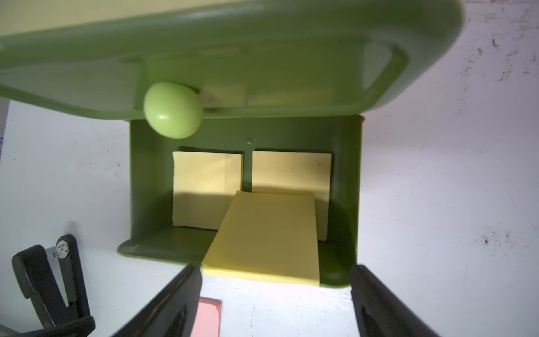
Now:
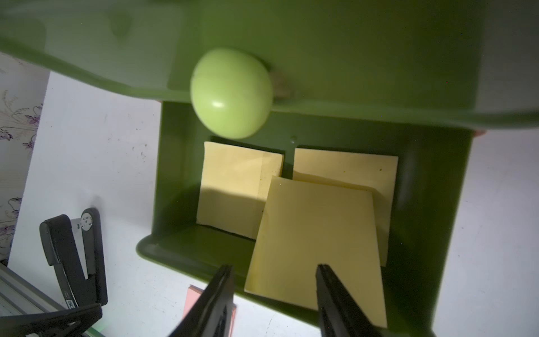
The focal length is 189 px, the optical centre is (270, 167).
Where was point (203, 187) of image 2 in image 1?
[176, 192]
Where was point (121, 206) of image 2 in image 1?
[98, 228]
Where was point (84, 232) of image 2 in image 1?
[61, 260]
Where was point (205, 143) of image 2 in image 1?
[174, 153]
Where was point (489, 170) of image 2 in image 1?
[412, 147]
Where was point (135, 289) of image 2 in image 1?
[121, 307]
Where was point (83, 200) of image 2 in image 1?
[57, 228]
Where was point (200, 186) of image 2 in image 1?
[172, 192]
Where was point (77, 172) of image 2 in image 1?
[47, 201]
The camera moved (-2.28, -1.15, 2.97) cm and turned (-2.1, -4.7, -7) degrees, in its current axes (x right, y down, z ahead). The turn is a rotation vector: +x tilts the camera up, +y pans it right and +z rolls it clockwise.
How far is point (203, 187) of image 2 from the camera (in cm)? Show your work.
Match in image 1: (176, 192)
Lens distortion: small
Corrected for the turn = (176, 192) rotated by (2.1, 4.7, 7) degrees = (193, 174)
Parallax in y = 174 - 187 = -13 px
Pixels from centre = 174 - 167 = 7 px
Depth = (focal length * move down - pixels from centre * move ahead) / parallax = (189 * (-1.15) - 7 * 2.97) / (-13) = (-217.35 - 20.79) / (-13) = -238.14 / (-13) = 18.3 cm
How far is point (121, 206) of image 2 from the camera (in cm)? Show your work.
Match in image 1: (98, 228)
Lens distortion: small
Corrected for the turn = (98, 228) rotated by (2.1, 4.7, 7) degrees = (121, 198)
Parallax in y = 198 - 206 = -8 px, too small to triangulate
Depth: about 30.9 cm
